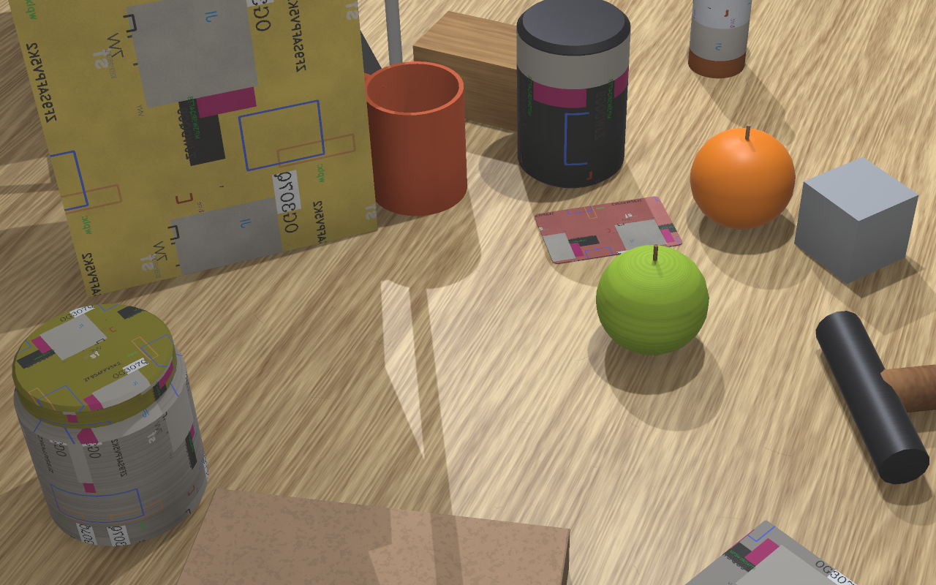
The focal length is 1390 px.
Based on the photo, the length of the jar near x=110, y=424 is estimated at 12.3 cm.
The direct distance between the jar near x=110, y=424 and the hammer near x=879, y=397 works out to 40.0 cm.
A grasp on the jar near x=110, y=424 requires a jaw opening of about 8.2 cm.
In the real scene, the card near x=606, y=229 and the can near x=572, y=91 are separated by 9.2 cm, point to point.
